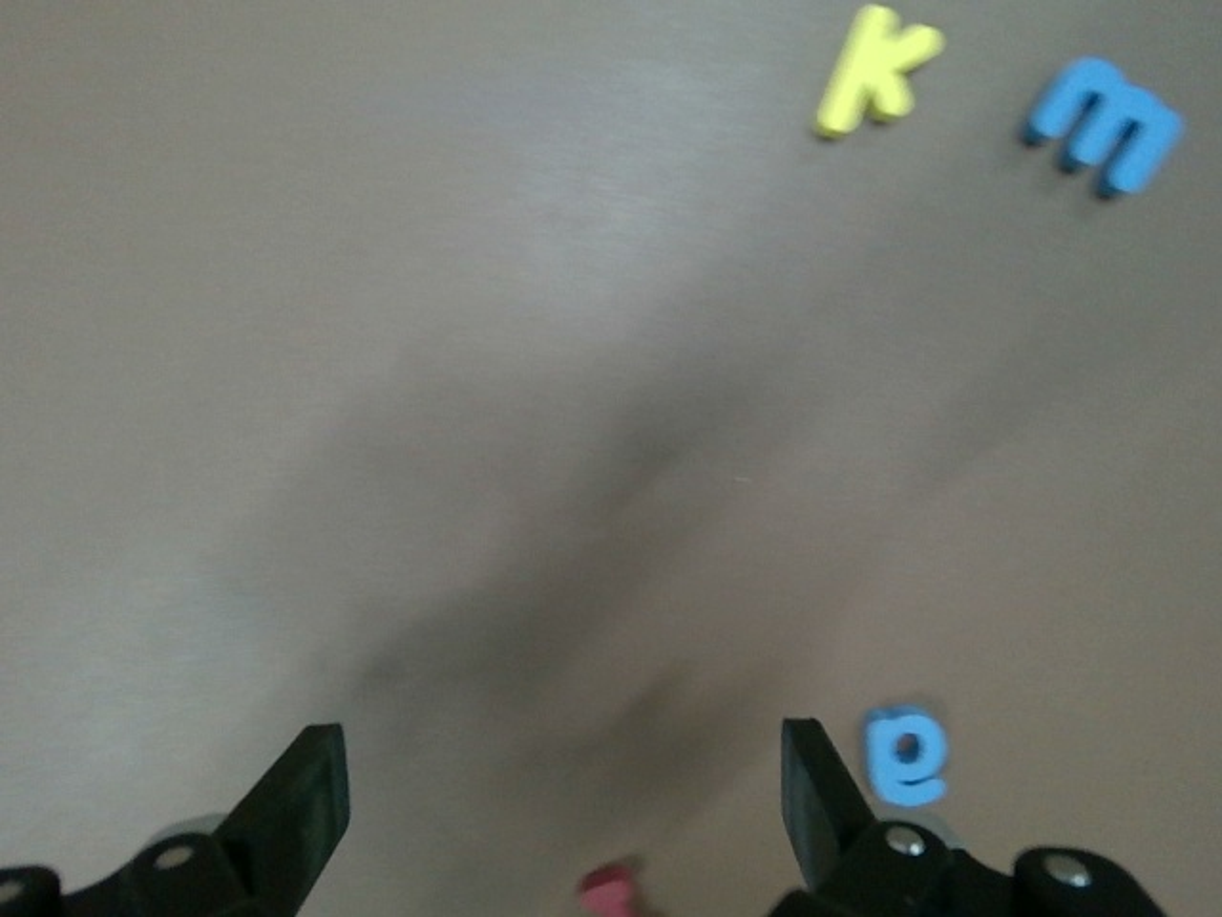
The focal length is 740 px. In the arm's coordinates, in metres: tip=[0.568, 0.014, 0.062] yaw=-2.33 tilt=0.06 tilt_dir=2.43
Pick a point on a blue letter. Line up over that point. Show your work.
Blue letter: at (1121, 115)
Going straight down, the gripper lands at: (577, 614)
Offset right in the picture ≈ 0.153 m
Offset up in the picture ≈ 0.144 m
Picture right, in the arm's axes = (cos(yaw), sin(yaw)) = (cos(-2.33), sin(-2.33)) = (-0.688, -0.725)
Picture up, in the arm's axes = (-sin(yaw), cos(yaw)) = (0.725, -0.688)
Move = offset right × picture right + offset up × picture up = 0.153 × (-0.688, -0.725) + 0.144 × (0.725, -0.688) = (-0.001, -0.210) m
Target = tip + move = (0.568, 0.014) + (-0.001, -0.210) = (0.567, -0.196) m
Length of the move = √((-0.001)² + (-0.210)²) = 0.210 m
Lined up before moving (within 0.02 m)? 0.210 ≥ 0.02, so no
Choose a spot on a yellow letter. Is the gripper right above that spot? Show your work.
Yellow letter: at (881, 52)
Going straight down, the gripper lands at: (577, 614)
Offset right in the picture ≈ 0.085 m
Offset up in the picture ≈ 0.160 m
Picture right, in the arm's axes = (cos(yaw), sin(yaw)) = (cos(-2.33), sin(-2.33)) = (-0.688, -0.725)
Picture up, in the arm's axes = (-sin(yaw), cos(yaw)) = (0.725, -0.688)
Move = offset right × picture right + offset up × picture up = 0.085 × (-0.688, -0.725) + 0.160 × (0.725, -0.688) = (0.058, -0.172) m
Target = tip + move = (0.568, 0.014) + (0.058, -0.172) = (0.626, -0.158) m
Length of the move = √(0.058² + (-0.172)²) = 0.182 m
Lined up (within 0.02 m)? 0.182 ≥ 0.02, so no
